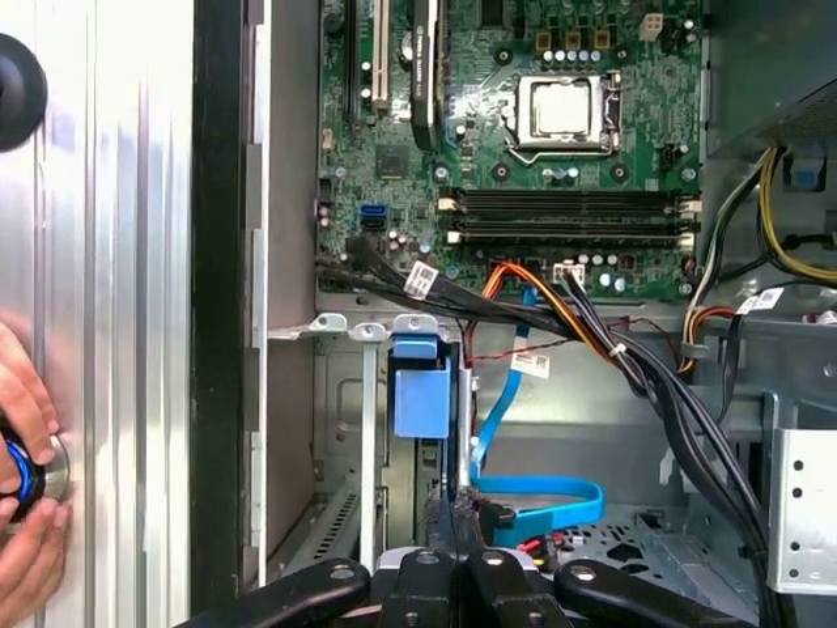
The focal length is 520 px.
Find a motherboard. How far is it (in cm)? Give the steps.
Location: (525, 131)
Edges: (320, 145), (699, 150)
Size in the image = √((699 - 320)² + (150 - 145)²) = 379 px
Actual size ≈ 24.3 cm
Distance = focal length · actual size / size in the image = 520 · 24.3 / 379 = 33.3 cm
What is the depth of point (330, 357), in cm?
36.0
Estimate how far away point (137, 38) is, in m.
0.368
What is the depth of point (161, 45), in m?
0.367
